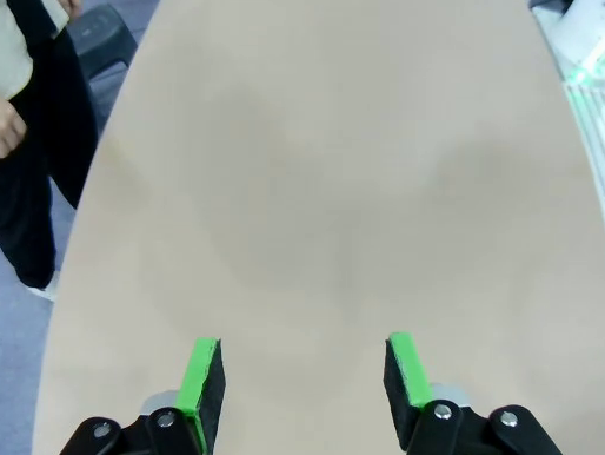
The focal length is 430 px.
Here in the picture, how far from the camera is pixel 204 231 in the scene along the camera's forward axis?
16.11 inches

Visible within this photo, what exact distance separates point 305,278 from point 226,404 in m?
0.133

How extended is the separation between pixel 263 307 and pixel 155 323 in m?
0.101

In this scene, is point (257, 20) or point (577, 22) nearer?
point (257, 20)

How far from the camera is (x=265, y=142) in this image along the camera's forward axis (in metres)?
0.453

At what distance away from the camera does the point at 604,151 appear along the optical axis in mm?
622

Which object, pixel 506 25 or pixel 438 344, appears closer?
pixel 438 344

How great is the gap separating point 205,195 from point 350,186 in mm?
147

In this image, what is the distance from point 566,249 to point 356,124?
26.9cm

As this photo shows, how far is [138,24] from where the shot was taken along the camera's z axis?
189.0 centimetres

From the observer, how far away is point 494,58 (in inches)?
20.35

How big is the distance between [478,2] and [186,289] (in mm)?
597

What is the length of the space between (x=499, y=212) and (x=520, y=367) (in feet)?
0.525

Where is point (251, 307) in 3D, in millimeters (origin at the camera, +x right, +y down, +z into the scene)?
(-46, 71, 377)

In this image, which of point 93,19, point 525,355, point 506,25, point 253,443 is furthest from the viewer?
point 93,19

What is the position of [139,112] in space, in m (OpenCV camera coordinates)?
(-0.196, -0.140, 0.479)

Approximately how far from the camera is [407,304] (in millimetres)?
376

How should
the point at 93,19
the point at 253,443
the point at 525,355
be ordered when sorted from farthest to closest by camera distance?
the point at 93,19, the point at 525,355, the point at 253,443

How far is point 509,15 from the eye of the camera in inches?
22.21

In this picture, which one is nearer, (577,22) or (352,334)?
(352,334)

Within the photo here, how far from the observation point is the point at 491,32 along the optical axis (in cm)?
54.2

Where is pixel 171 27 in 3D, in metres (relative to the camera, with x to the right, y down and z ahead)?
(-0.188, -0.287, 0.549)

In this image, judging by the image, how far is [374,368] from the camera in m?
0.351
